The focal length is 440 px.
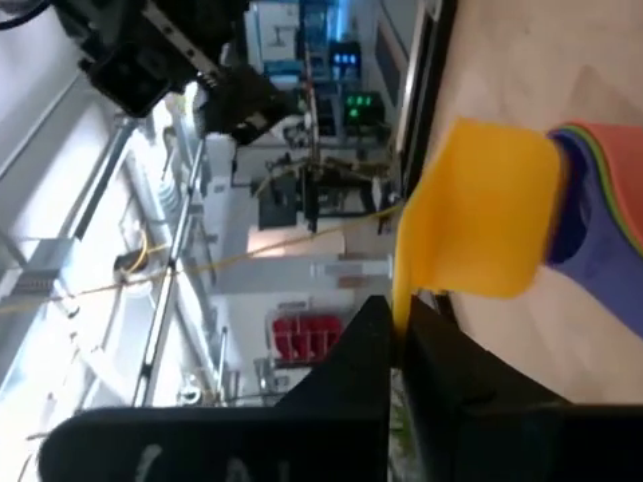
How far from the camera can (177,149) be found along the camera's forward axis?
17.132 ft

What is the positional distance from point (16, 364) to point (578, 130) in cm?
354.5

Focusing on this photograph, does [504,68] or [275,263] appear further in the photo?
[275,263]

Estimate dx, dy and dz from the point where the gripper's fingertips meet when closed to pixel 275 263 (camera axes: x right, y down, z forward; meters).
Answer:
(-0.546, 0.239, 4.985)

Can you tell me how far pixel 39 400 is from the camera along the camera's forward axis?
3.278m

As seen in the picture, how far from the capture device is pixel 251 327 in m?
5.087

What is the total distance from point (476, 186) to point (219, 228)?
5.138 m

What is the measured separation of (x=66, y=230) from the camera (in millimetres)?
3731

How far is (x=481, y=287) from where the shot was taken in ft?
0.350

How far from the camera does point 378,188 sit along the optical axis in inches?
182.20

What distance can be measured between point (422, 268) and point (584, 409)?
0.236 feet

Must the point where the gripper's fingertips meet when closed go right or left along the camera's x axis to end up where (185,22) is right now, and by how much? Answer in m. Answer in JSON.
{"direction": "left", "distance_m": 0.111}

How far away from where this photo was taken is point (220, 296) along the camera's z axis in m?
5.042

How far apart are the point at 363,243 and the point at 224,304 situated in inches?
69.08

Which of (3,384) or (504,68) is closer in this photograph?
(504,68)

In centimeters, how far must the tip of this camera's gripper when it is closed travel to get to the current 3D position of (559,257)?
16.2

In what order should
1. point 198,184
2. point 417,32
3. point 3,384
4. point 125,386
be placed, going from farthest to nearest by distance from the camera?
point 198,184, point 125,386, point 3,384, point 417,32

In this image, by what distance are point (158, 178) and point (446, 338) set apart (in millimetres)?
5280

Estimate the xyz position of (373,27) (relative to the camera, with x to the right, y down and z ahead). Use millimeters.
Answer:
(594, -2443, 4931)

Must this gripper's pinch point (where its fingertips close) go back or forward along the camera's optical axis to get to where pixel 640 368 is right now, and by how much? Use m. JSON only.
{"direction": "forward", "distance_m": 0.132}

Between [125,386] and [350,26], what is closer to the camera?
[125,386]

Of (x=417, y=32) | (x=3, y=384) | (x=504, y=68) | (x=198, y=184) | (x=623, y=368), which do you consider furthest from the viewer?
(x=198, y=184)

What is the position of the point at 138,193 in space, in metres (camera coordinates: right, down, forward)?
(-2.014, -0.524, 4.940)

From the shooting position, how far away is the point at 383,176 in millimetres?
4626

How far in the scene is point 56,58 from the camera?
12.645ft

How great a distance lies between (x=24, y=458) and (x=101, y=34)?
3765mm

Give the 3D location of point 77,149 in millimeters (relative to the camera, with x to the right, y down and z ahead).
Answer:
(-2252, -846, 4156)
